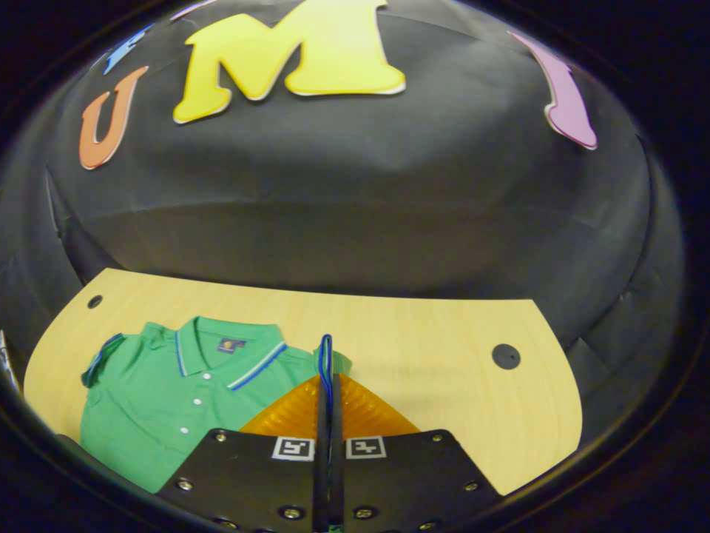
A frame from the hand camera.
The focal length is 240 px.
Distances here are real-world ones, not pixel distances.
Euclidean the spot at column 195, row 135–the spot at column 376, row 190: 0.293 m
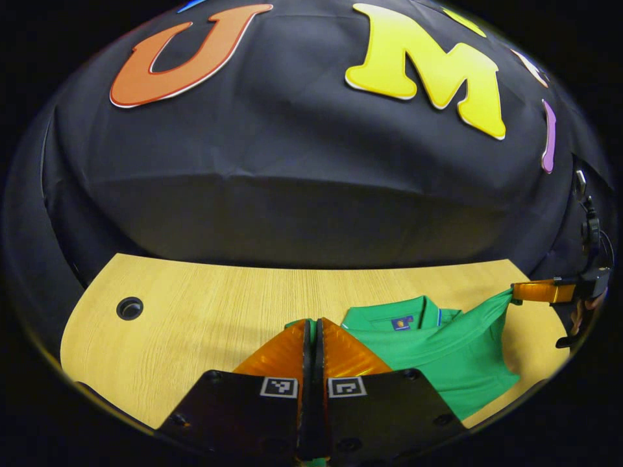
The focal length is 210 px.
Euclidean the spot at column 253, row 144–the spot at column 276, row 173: 0.055 m
